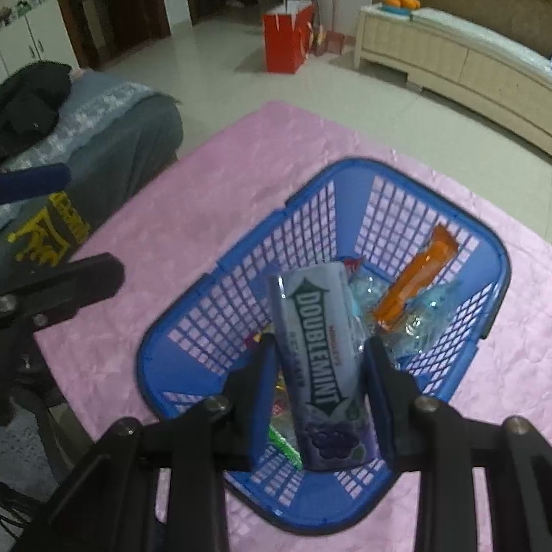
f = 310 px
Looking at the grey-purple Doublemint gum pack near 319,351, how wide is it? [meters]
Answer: It measures about 0.026 meters.
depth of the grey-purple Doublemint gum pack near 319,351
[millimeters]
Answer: I'd estimate 95 millimeters.
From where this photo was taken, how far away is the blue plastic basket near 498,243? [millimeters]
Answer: 226 millimeters.
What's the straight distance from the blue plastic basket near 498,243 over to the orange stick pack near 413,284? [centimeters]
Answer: Somewhere around 8.1 centimeters.
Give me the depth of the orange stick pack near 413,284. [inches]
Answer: The orange stick pack near 413,284 sits about 10.2 inches away.
